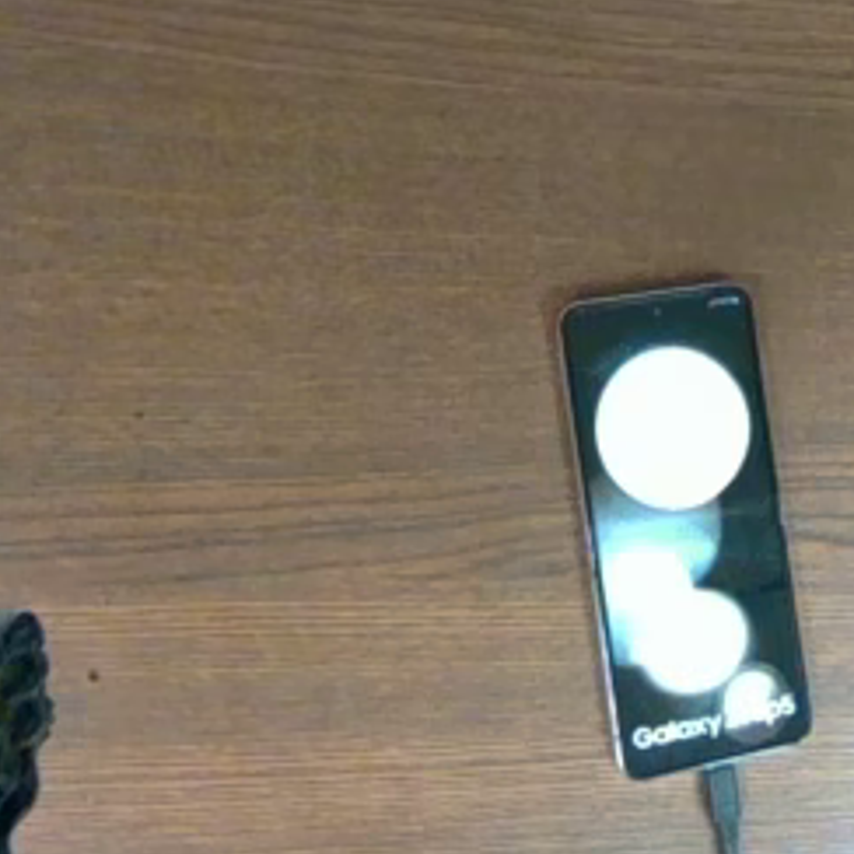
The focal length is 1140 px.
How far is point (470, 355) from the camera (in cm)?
39.3
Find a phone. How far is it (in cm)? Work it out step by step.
Position in the image: (656, 344)
Edges: (652, 290), (717, 762)
Apparent size = √((717 − 652)² + (762 − 290)²) = 476 px
Real size ≈ 16.6 cm
Distance from the camera = focal length × real size ÷ apparent size = 1140 × 16.6 ÷ 476 = 39.8 cm
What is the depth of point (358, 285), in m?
0.39
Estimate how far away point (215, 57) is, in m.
0.38
